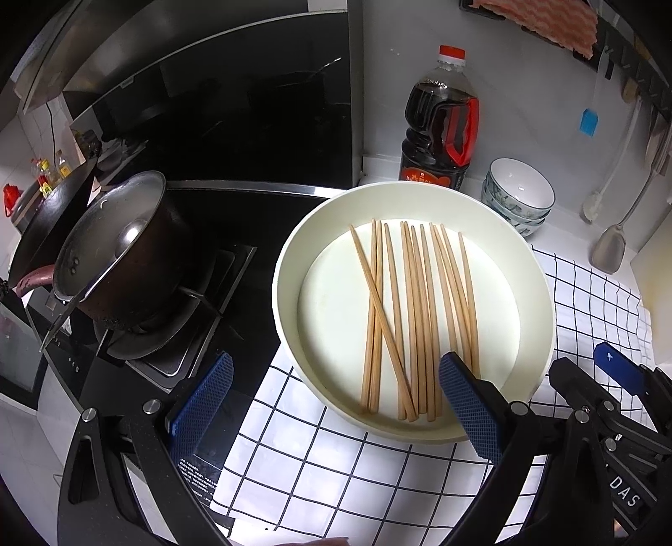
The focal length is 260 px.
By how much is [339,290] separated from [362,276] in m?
0.032

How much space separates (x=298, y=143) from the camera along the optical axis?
13.78 inches

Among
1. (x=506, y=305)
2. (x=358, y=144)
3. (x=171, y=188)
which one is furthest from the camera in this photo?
(x=171, y=188)

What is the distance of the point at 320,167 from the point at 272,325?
0.251 meters

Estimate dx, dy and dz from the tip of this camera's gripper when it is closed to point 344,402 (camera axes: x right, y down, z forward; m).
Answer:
(0.008, 0.076, 0.086)

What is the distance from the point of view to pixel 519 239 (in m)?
0.245

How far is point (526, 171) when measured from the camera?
0.302 metres

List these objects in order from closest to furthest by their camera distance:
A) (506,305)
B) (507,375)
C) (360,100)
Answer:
(507,375) < (506,305) < (360,100)

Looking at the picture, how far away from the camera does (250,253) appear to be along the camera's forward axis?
350 mm

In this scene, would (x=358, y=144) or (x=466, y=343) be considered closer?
(x=466, y=343)

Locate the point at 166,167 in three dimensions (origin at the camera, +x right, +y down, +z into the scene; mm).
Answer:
(-386, -258, 456)

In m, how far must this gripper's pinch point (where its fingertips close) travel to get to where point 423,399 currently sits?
0.139

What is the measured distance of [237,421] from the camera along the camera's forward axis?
226mm

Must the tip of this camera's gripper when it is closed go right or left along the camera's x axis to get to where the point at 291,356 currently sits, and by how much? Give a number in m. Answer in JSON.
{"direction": "left", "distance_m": 0.033}

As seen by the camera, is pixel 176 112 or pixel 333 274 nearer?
pixel 333 274

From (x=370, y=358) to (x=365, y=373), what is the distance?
15mm

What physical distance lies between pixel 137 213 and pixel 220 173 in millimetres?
210

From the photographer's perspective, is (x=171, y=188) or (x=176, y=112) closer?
(x=176, y=112)

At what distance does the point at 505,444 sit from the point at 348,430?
196 mm

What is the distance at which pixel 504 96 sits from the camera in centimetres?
24.8

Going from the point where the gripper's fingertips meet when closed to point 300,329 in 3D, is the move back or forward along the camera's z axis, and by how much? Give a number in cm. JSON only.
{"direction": "forward", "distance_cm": 12.9}

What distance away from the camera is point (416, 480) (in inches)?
7.29

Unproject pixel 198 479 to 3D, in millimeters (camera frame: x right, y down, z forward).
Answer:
(-146, 211, 183)

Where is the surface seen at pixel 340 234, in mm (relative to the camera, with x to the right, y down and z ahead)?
(6, -59, 324)

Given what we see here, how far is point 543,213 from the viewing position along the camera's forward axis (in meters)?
0.268

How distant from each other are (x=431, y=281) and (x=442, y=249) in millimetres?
53

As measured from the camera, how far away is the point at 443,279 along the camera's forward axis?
28.4 centimetres
